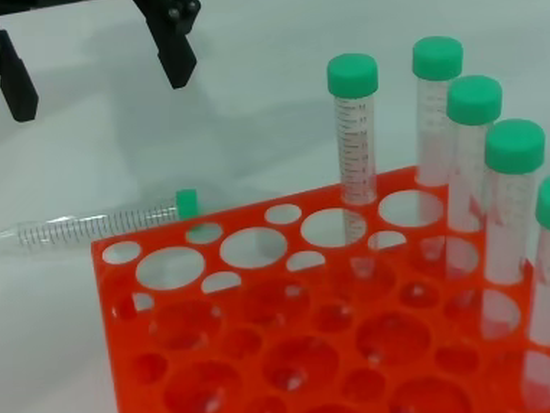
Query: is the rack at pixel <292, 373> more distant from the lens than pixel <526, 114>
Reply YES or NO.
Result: NO
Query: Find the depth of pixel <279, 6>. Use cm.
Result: 68.9 centimeters
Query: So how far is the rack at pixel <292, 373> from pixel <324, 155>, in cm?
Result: 21.0 centimeters
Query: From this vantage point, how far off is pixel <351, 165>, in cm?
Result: 37.9 centimeters
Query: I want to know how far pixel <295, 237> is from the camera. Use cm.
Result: 37.8 centimeters
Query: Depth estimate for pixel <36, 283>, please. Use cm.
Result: 46.1 centimeters
